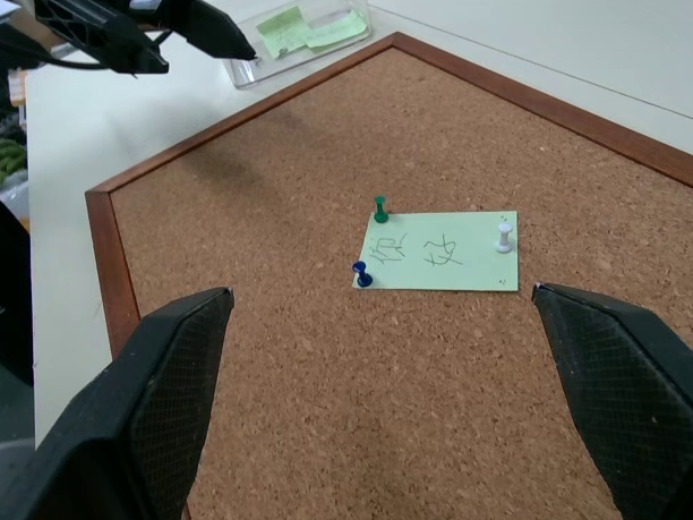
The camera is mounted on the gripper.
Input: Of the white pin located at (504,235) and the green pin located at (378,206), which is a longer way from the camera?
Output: The green pin
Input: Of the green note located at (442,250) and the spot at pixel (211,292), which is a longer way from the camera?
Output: The green note located at (442,250)
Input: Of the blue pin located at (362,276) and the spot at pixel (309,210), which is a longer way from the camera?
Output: The spot at pixel (309,210)
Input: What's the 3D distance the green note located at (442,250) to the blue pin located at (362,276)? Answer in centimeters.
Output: 4.2 centimeters
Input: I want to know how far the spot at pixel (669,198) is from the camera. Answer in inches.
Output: 8.2 inches
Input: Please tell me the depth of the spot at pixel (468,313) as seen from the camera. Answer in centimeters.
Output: 19.4 centimeters
